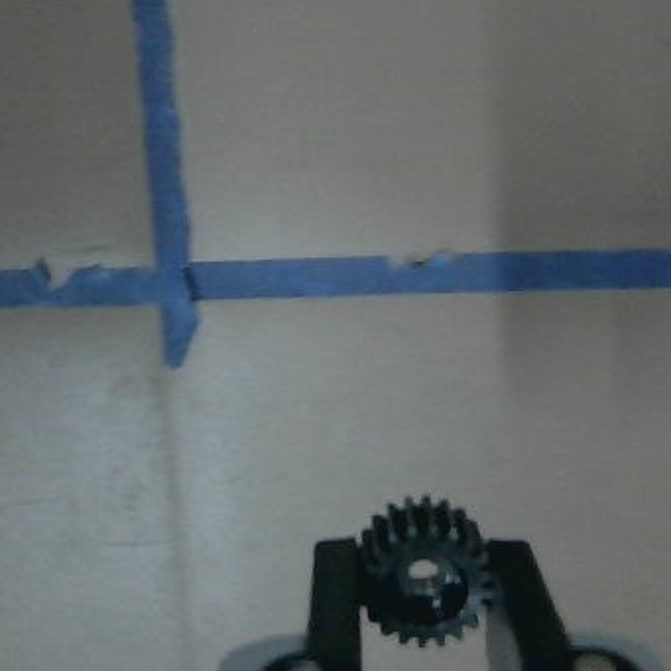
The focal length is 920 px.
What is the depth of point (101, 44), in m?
0.225
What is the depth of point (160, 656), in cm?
25.3
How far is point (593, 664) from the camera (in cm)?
11.3
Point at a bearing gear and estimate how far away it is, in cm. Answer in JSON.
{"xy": [426, 575], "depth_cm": 15.7}
